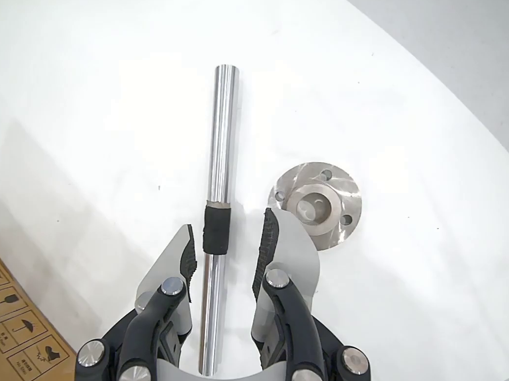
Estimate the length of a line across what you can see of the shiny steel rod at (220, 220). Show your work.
Actual size ~ 1.7 cm
Endpoints: (205, 219), (230, 221)
Size in the image = sqrt((230 - 205)**2 + (221 - 219)**2) = 25 px
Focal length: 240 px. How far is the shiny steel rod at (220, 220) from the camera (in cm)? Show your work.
Depth = focal length * actual size / size in the image = 240 * 1.7 / 25 = 16.3 cm
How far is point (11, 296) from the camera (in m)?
0.253
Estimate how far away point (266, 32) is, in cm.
14.5
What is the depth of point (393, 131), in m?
0.130
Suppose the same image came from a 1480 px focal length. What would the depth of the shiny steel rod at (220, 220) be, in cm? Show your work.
Depth = focal length * actual size / size in the image = 1480 * 1.7 / 25 = 100.6 cm
